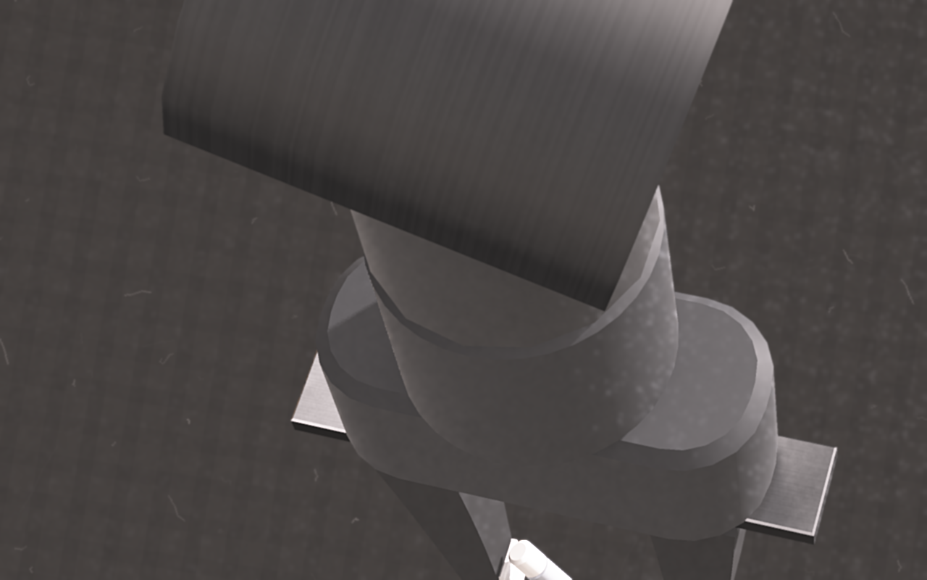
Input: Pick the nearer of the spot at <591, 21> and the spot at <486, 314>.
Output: the spot at <591, 21>
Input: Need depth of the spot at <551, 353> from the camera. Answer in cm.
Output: 52.6cm
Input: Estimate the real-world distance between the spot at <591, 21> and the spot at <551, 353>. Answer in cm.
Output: 10.5cm
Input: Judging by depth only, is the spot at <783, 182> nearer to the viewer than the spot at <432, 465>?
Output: nope
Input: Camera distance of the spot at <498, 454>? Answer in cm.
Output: 56.6cm
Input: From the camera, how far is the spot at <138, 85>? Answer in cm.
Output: 157.3cm
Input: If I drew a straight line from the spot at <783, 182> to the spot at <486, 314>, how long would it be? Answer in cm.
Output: 107.4cm
